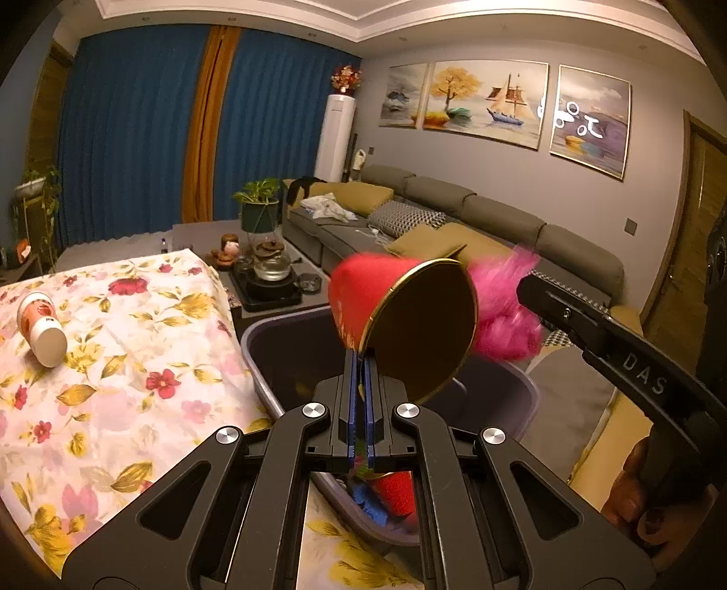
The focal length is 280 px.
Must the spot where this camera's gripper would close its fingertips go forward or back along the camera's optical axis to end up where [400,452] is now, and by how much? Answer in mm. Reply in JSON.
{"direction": "back", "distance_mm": 63}

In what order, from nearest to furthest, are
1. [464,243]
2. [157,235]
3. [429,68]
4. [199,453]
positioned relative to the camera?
[199,453], [464,243], [429,68], [157,235]

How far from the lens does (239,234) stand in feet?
4.980

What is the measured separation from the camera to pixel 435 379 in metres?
0.137

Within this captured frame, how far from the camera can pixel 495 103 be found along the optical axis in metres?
1.683

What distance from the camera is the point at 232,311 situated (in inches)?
31.57

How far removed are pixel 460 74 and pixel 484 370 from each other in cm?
268.6

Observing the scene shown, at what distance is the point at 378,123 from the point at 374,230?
154.9 cm

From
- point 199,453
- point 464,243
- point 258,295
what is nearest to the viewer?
point 199,453

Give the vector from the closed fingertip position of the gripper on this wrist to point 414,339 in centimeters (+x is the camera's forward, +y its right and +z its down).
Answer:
(2.3, 3.1, -0.6)

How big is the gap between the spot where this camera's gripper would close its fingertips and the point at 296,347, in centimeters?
15.8

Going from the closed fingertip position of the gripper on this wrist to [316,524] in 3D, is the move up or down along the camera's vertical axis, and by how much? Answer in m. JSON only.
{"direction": "down", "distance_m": 0.123}

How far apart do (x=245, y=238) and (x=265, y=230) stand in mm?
293

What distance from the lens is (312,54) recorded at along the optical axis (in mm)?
2406

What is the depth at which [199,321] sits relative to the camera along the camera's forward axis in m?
0.309

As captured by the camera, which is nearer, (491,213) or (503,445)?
(503,445)

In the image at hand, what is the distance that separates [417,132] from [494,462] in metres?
2.868

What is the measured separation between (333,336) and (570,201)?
6.508 feet

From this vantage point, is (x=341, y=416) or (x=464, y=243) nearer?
(x=341, y=416)

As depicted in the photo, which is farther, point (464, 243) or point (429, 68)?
point (429, 68)

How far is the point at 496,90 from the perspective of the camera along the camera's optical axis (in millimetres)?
1625

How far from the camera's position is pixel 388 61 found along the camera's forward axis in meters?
2.450

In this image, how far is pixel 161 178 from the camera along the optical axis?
85.75 inches

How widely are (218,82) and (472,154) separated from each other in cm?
266.5

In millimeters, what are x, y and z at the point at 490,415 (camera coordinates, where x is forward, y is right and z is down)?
(266, 148, 144)

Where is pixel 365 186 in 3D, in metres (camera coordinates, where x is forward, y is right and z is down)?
(2.594, 0.055, -1.005)

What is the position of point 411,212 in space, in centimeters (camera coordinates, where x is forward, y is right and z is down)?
(210.3, 40.5, -60.3)
